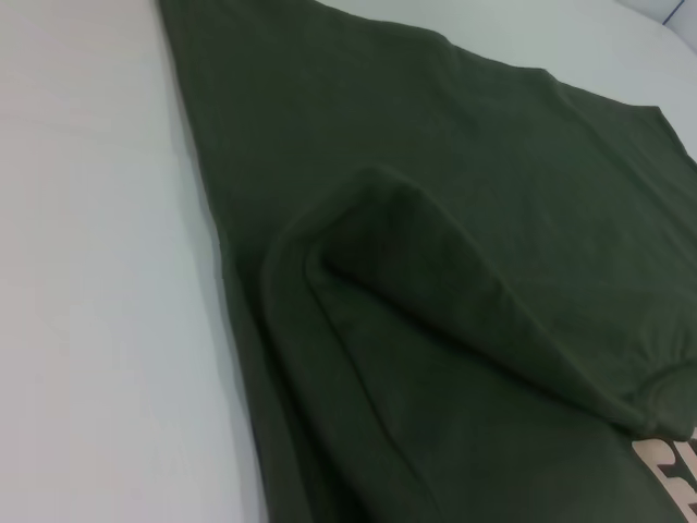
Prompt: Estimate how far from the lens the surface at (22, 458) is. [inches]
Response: 7.1

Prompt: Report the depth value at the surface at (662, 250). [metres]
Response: 0.464

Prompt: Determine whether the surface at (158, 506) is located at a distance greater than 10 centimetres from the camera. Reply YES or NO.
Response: YES

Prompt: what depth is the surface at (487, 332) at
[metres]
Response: 0.292

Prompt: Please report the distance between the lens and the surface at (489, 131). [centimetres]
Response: 46.3

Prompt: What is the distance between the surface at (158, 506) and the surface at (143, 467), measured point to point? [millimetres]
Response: 12

